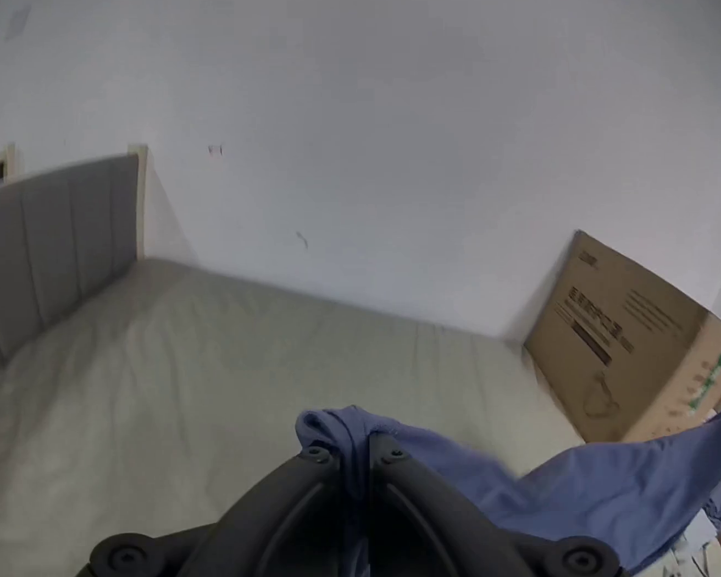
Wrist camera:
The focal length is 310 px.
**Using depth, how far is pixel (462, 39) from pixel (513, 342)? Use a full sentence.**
The real-world distance between pixel (462, 39) and pixel (513, 342) is approximately 1.076 m.

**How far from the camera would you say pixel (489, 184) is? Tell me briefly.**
Looking through the camera, pixel (489, 184) is about 0.903 m away.

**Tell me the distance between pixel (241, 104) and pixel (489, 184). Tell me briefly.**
Between pixel (241, 104) and pixel (489, 184), the distance is 0.798 m.

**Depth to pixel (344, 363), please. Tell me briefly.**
The image puts pixel (344, 363) at a depth of 0.750 m.

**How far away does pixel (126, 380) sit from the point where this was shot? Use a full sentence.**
The estimated depth of pixel (126, 380) from the camera is 0.488 m.

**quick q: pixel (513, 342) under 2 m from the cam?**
yes

